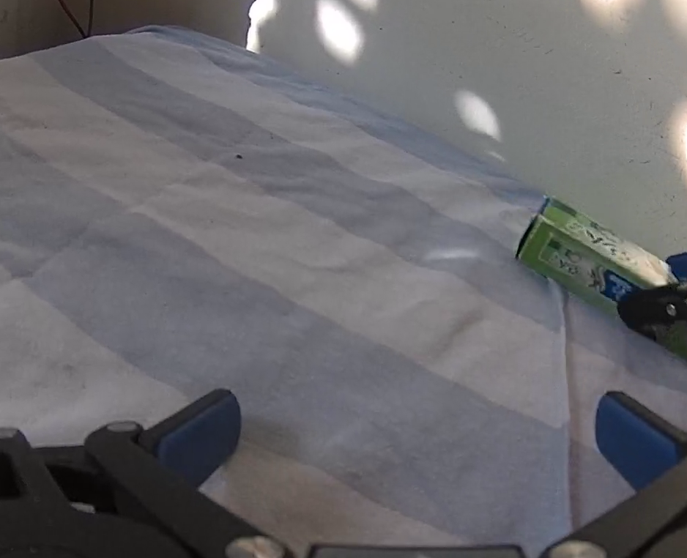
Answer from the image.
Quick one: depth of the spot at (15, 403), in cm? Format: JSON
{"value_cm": 13.7}
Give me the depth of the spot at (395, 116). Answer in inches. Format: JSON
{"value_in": 15.9}
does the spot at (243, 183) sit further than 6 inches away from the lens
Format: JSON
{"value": true}
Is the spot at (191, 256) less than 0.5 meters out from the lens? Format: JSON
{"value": true}
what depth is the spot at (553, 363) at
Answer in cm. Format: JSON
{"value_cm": 22.0}
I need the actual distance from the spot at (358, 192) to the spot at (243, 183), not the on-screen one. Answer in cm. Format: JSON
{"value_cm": 6.3}
